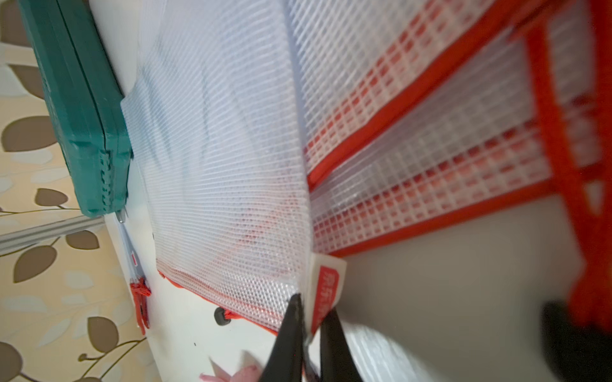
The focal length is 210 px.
Going by depth from the camera, is the spot at <359, 126> the nearer one relative to the spot at <64, 24>?

Yes.

So how far away from us is the spot at <71, 266> in this picture (centimeters)?

Around 67.0 cm.

how far between the spot at <64, 24> and the spot at <359, 126>
[centimeters]

Around 37.5 cm.

